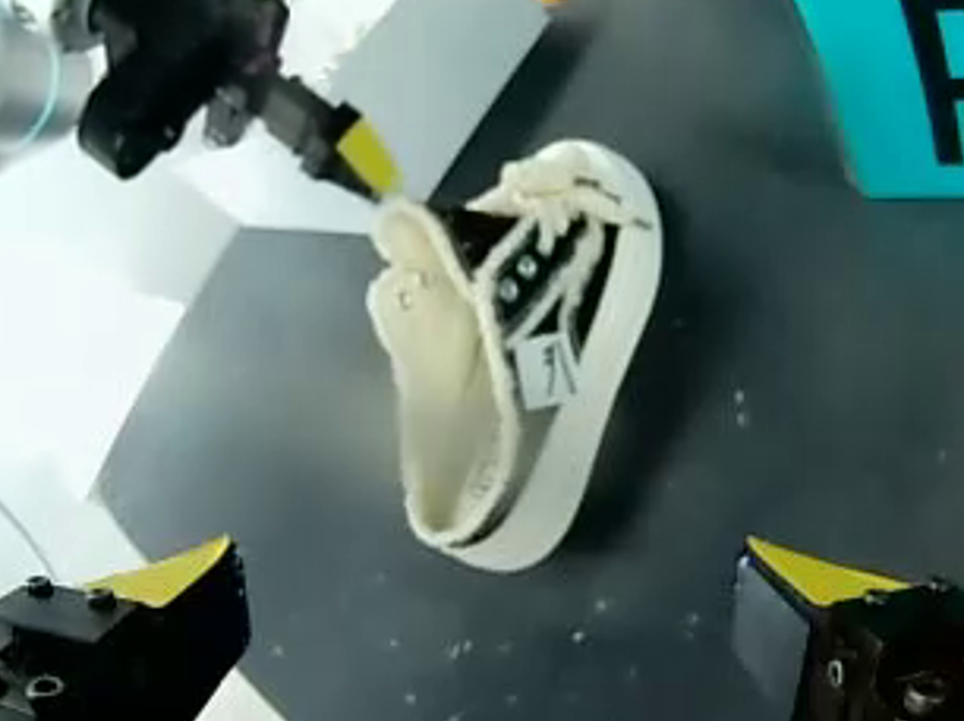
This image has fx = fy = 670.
breadth of the shoe	12.6 centimeters
the shoe real-world length	21.0 centimeters
